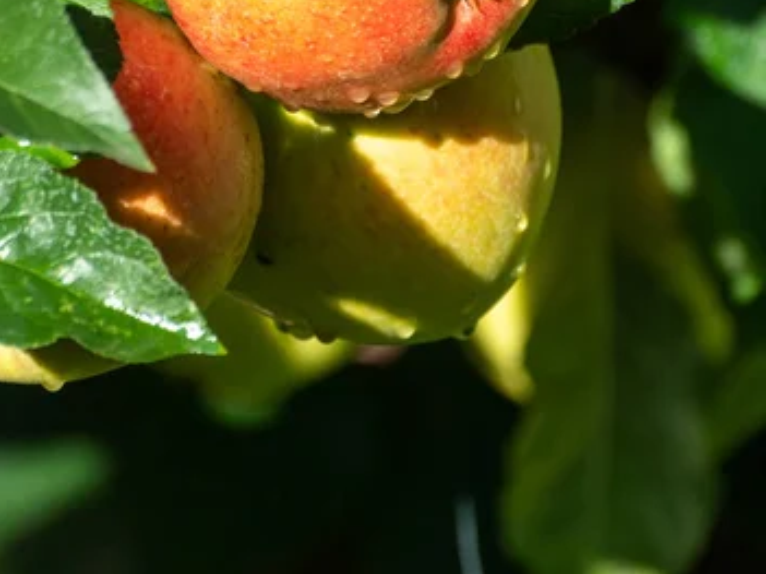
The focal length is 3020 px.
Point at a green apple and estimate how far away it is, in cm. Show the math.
Location: (407, 208)
Edges: (249, 300), (559, 112)
Size in pixels = √((559 - 249)² + (300 - 112)²) = 363 px
Actual size ≈ 7.3 cm
Distance from the camera = focal length · actual size / size in pixels = 3020 · 7.3 / 363 = 60.7 cm
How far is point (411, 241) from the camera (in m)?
0.612
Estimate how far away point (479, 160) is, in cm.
60.7
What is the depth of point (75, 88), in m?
0.486
